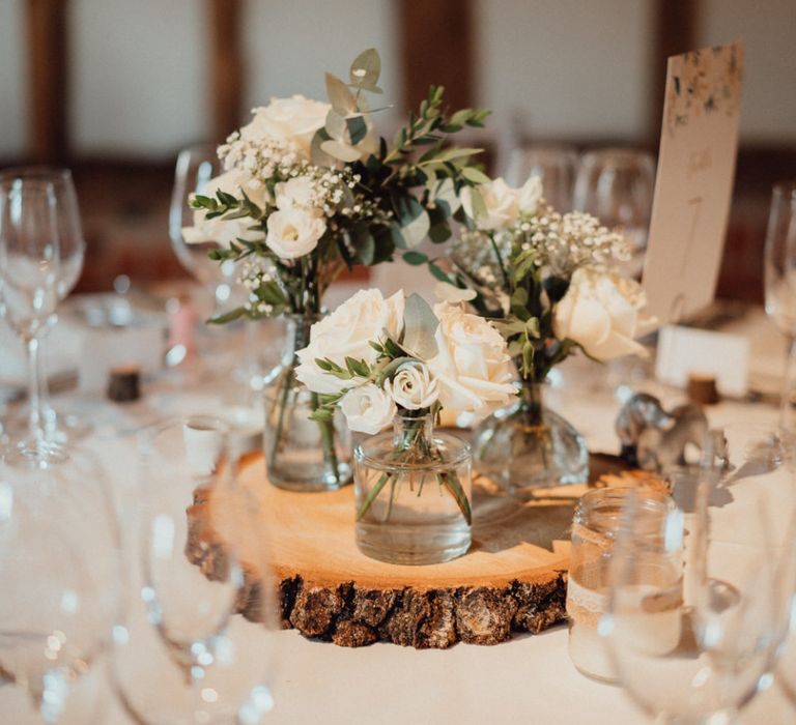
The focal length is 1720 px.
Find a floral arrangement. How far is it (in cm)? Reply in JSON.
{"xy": [329, 190], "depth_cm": 114.3}
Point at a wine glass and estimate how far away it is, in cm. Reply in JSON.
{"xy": [196, 584], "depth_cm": 91.4}
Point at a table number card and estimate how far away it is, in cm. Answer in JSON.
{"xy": [692, 181], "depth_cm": 132.2}
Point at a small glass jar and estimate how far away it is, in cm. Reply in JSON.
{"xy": [596, 571], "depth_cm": 102.7}
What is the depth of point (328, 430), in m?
1.214
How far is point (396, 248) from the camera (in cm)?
120.4
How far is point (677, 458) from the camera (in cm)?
128.5
